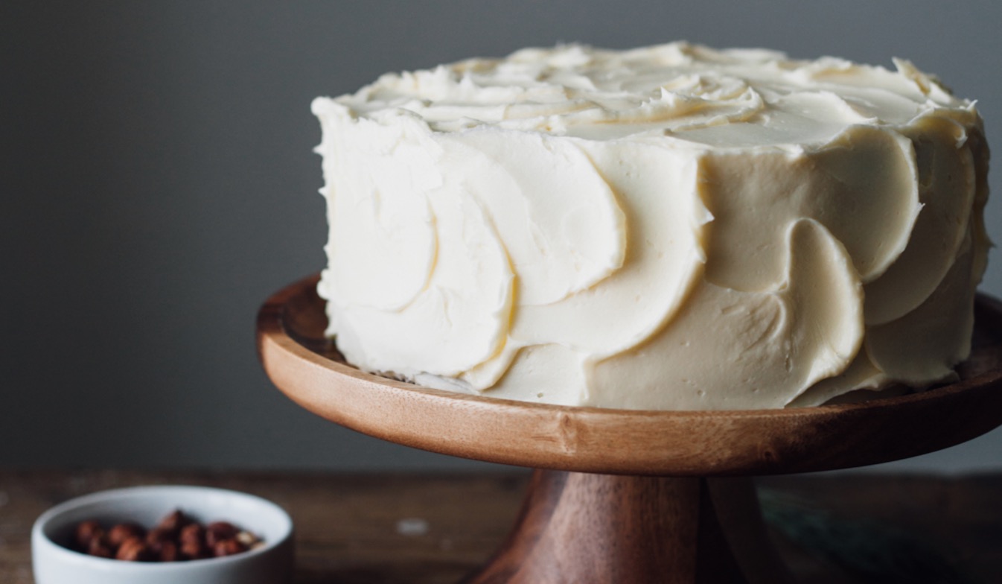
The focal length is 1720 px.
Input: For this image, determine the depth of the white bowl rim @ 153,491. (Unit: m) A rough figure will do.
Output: 0.65
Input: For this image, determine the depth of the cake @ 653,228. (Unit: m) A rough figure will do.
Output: 0.51
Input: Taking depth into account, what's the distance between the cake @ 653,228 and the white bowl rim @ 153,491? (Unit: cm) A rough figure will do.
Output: 25
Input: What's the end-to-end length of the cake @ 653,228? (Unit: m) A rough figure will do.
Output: 0.20
